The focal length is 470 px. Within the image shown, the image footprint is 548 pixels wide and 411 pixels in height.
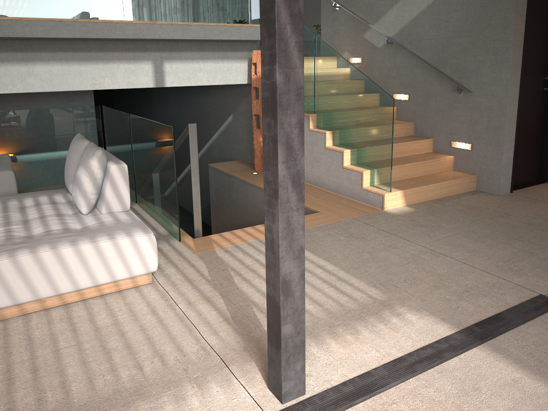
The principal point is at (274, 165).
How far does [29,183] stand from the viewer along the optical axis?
19.2ft

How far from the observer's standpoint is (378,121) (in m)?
4.79

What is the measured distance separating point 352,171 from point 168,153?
82.0 inches

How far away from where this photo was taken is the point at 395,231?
4.14 m

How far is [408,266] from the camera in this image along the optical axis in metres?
3.43

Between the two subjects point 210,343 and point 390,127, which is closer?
point 210,343

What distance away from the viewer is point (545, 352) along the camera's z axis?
7.96ft

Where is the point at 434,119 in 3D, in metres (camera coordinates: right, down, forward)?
(1.98, -0.58, 5.83)

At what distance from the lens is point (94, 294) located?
303 cm

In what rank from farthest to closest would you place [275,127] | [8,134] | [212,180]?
[212,180] → [8,134] → [275,127]

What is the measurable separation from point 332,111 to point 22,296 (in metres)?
3.68

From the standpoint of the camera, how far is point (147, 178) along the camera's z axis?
461cm

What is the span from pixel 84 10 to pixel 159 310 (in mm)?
3824

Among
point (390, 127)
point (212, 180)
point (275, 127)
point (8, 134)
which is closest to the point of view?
point (275, 127)

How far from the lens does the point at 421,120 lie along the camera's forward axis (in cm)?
601

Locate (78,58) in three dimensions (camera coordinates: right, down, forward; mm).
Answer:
(-2234, -1234, 5417)

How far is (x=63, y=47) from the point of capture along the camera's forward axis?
5320 mm

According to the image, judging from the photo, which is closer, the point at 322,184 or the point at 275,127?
the point at 275,127

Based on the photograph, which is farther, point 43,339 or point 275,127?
point 43,339

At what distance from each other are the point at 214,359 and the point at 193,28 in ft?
14.2

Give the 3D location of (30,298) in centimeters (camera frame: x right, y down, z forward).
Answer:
(-144, 78, 279)

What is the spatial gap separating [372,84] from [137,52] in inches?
113

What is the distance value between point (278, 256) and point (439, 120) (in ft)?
14.5
